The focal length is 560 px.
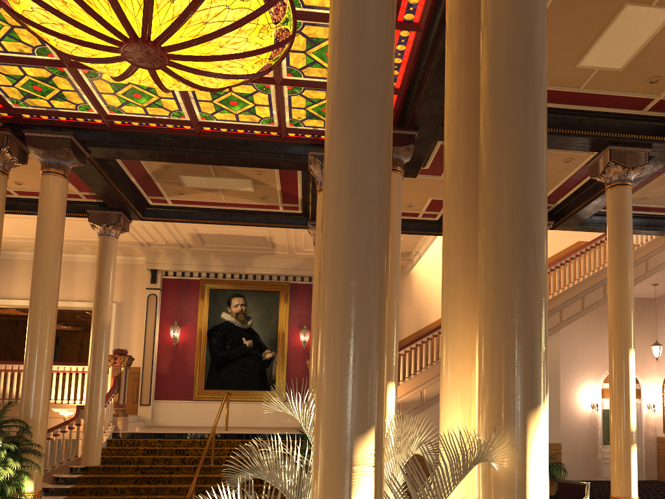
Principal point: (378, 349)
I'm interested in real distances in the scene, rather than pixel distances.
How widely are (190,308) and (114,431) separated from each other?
16.4 feet

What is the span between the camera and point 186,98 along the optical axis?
7474mm

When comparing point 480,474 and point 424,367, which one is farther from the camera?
point 424,367

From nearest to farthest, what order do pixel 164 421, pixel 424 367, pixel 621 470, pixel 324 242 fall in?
1. pixel 324 242
2. pixel 621 470
3. pixel 424 367
4. pixel 164 421

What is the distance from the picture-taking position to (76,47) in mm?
5773

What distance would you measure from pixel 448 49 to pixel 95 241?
13.4m

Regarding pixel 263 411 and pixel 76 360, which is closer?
pixel 263 411

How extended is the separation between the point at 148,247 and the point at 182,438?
6.04 meters

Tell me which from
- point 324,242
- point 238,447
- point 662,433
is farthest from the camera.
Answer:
point 662,433

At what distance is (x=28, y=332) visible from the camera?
7.80 meters

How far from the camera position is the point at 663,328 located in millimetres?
17481

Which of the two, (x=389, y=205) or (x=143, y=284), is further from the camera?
(x=143, y=284)

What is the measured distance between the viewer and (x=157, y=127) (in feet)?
27.4

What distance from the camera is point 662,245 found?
554 inches

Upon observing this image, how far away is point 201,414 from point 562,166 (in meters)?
11.2

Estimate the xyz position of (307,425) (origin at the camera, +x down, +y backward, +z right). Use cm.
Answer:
(42, -318, -39)

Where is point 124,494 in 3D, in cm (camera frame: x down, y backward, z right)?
(257, -1010, -448)

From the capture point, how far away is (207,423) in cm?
1572

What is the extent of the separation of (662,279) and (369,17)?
14.9 metres

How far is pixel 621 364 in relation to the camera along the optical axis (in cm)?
793

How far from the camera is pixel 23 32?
6.25 metres

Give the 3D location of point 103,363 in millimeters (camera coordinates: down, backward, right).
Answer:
(259, -10940, -5294)

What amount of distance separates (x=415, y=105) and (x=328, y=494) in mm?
6081
